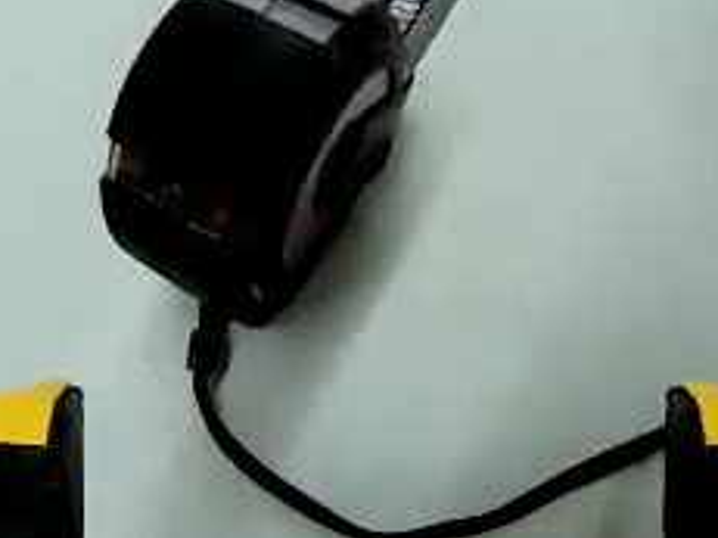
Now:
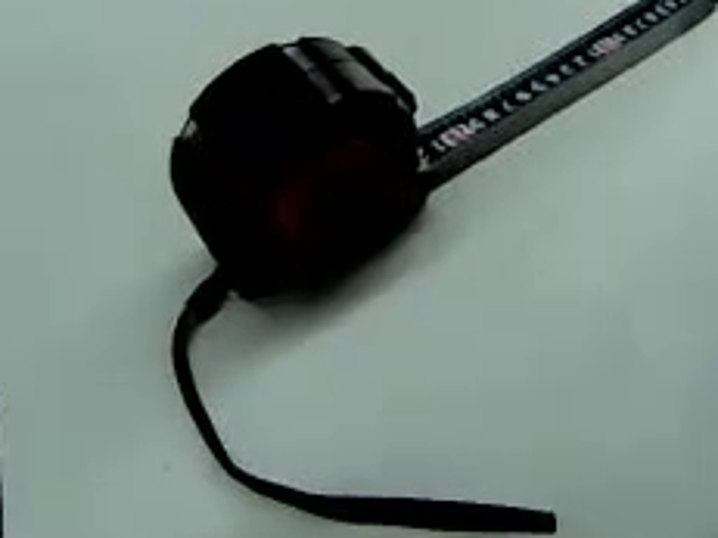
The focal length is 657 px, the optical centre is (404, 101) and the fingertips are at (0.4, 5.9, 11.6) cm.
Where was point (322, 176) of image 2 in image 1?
[337, 138]
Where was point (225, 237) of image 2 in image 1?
[209, 269]
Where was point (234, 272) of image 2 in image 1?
[233, 300]
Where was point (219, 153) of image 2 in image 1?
[176, 172]
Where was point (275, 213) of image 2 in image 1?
[295, 210]
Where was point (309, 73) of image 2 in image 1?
[267, 12]
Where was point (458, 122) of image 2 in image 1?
out of view
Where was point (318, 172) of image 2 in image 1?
[334, 136]
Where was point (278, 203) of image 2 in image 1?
[298, 197]
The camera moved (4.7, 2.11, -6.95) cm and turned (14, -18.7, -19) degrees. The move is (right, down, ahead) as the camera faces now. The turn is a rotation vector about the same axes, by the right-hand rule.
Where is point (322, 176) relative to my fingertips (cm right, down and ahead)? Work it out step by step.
Match in image 1: (337, 138)
Lens distortion: small
With the camera's turn undone = (337, 138) rotated by (-14, 18.7, 19) degrees = (516, 316)
Parallax in x = 516 - 322 = 194 px
Pixels from centre = 516 - 404 = 112 px
Depth = (focal length × move right - pixels from centre × move ahead) / parallax = (657 × 4.7 - 112 × (-6.95)) / 194 = (3087.9 - (-778.4)) / 194 = 3866.3 / 194 = 19.9 cm
Right of the camera = (x - centre x) × depth / focal length = (322 - 404) × 19.9 / 657 = -2.5 cm
Down from the camera = (y - centre y) × depth / focal length = (176 - 101) × 19.9 / 657 = 2.3 cm
Offset = (right, down, depth) - fingertips = (-2.5, 2.3, 19.9) - (0.4, 5.9, 11.6) = (-2.9, -3.6, 8.3) cm
Would the fingertips close on that exact spot? no
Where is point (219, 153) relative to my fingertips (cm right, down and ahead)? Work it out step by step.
Match in image 1: (176, 172)
Lens distortion: small
With the camera's turn undone = (176, 172) rotated by (-14, 18.7, 19) degrees = (355, 287)
Parallax in x = 355 - 219 = 136 px
Pixels from centre = 355 - 404 = -49 px
Depth = (focal length × move right - pixels from centre × move ahead) / parallax = (657 × 4.7 - (-49) × (-6.95)) / 136 = (3087.9 - 340.55) / 136 = 2747.35 / 136 = 20.2 cm
Right of the camera ≈ -5.9 cm
Down from the camera ≈ 1.6 cm
Offset = (right, down, depth) - fingertips = (-5.9, 1.6, 20.2) - (0.4, 5.9, 11.6) = (-6.3, -4.3, 8.6) cm
Would the fingertips close on that exact spot? no
